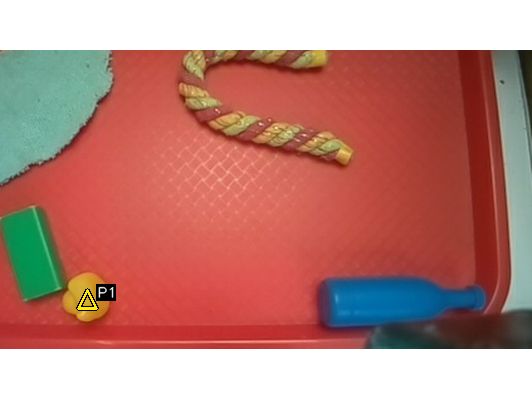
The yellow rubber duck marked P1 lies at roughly 277 mm from the camera.
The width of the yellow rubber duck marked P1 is 32 mm.
